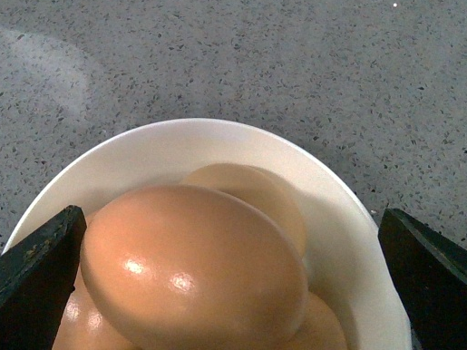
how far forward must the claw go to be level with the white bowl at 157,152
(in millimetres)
40
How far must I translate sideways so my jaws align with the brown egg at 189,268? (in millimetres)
left 9
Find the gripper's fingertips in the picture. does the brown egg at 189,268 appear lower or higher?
lower
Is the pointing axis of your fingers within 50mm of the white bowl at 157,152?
yes
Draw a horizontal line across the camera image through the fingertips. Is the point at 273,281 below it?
yes
